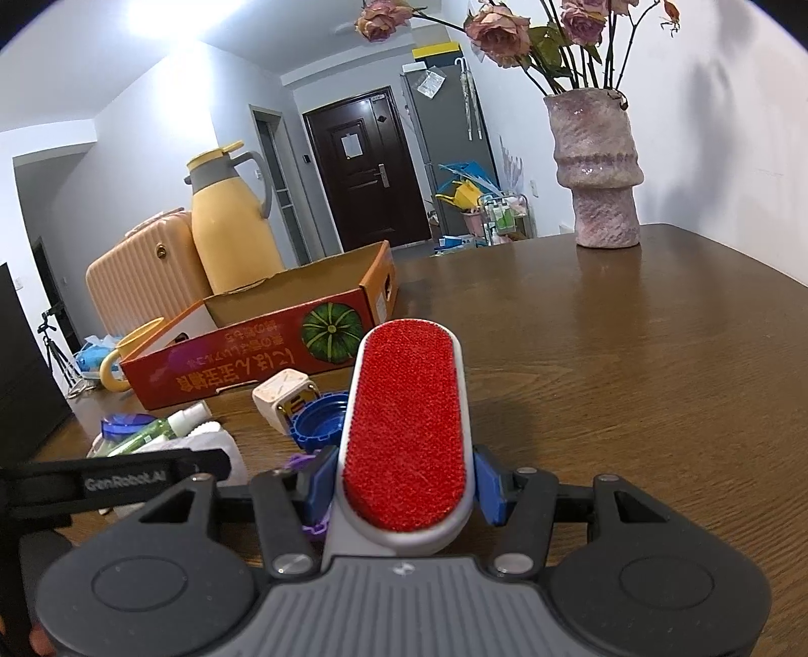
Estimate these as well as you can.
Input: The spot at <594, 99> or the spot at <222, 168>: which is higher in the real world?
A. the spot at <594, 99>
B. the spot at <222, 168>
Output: B
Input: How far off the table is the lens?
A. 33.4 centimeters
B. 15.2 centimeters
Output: B
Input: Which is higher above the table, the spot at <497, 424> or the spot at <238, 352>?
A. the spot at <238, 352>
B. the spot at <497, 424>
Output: A
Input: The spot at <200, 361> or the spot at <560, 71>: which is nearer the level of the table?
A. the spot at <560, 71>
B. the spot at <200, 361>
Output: B
